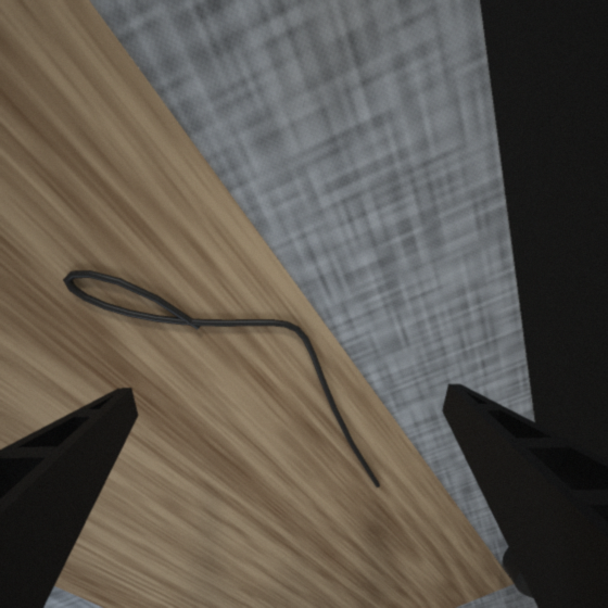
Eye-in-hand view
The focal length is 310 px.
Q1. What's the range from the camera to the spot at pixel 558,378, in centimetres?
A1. 140.3

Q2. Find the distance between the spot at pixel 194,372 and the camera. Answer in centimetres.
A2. 18.3

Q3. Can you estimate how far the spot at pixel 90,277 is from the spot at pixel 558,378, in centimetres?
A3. 180.1

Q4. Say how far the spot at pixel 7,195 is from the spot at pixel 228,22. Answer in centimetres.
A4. 11.8

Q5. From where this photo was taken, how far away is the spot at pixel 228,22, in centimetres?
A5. 11.9

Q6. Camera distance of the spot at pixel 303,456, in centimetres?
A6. 22.0

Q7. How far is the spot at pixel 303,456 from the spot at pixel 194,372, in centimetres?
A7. 9.9

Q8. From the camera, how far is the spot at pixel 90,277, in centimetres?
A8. 15.0

